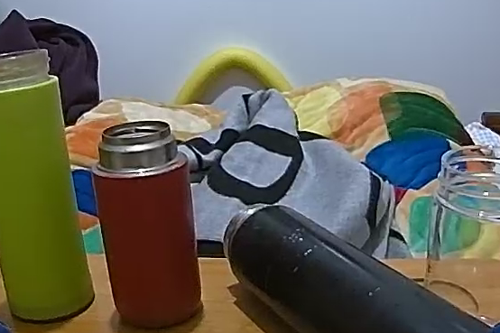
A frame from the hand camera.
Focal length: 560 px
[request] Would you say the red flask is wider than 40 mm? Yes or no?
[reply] Yes
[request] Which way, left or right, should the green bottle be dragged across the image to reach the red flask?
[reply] right
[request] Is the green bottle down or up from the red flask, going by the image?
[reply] up
